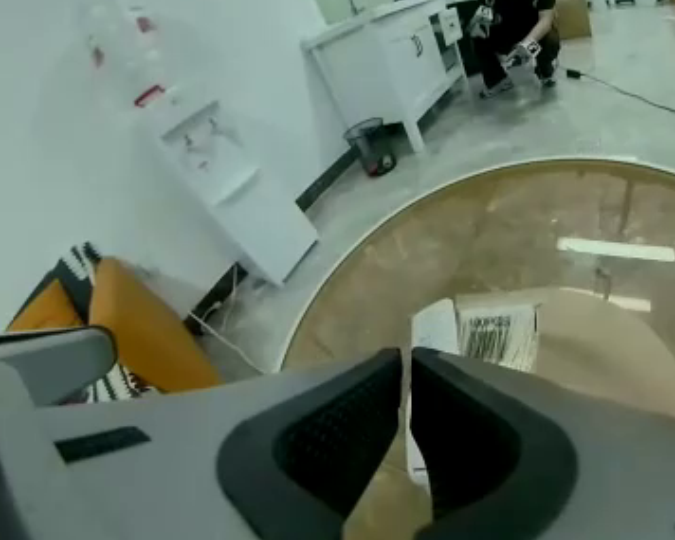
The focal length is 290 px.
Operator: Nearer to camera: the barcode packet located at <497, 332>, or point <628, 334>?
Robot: The barcode packet located at <497, 332> is closest.
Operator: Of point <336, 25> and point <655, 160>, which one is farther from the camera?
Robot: point <336, 25>
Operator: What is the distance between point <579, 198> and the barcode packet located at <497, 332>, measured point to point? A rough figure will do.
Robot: They're about 30 cm apart.
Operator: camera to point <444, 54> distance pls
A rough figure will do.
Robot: Around 149 cm.
